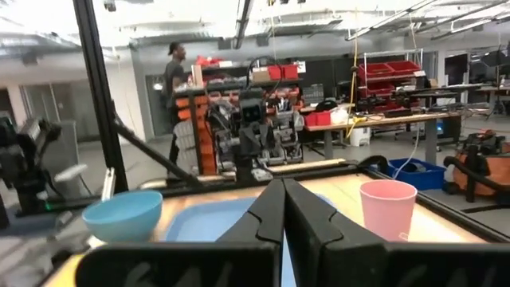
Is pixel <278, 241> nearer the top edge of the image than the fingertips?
No.
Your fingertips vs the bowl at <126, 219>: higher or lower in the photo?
In the photo, the fingertips appear higher than the bowl at <126, 219>.
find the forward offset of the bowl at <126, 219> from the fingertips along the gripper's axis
29.0 centimeters in the pointing direction.
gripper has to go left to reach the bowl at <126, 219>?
Yes
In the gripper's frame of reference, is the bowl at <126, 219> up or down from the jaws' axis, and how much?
You'd move 23.4 centimeters down.
